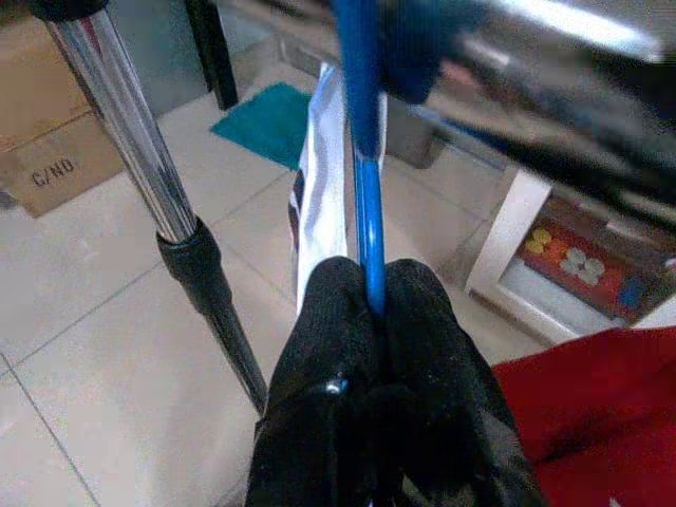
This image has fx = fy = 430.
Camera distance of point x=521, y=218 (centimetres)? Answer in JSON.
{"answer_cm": 77.1}
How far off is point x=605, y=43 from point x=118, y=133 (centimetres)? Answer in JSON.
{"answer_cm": 17.7}
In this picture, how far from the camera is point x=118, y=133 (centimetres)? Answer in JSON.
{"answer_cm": 18.2}
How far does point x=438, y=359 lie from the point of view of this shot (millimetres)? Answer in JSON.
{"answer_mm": 64}
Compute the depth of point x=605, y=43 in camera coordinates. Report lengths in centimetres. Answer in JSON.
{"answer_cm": 6.8}
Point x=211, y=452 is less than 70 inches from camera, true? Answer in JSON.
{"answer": true}
